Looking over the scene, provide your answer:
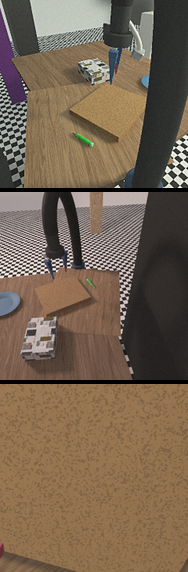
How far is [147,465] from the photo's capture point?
0.209m

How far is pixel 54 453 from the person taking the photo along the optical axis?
0.670 ft

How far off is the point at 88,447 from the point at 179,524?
0.110 meters

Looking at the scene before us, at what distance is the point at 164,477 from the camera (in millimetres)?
213

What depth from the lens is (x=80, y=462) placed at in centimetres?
20.7

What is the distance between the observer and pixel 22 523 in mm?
226

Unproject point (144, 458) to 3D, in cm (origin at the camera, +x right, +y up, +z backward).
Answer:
(4.1, 1.6, -20.7)

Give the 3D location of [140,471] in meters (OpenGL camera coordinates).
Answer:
(0.039, 0.006, -0.211)

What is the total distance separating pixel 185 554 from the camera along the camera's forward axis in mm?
240

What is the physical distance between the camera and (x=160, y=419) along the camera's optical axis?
19.6 centimetres

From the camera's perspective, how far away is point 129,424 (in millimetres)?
197

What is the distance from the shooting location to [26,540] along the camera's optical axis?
0.762 feet

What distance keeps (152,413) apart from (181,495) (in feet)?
0.248

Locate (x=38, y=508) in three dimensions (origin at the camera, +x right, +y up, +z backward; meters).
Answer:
(-0.049, -0.027, -0.221)
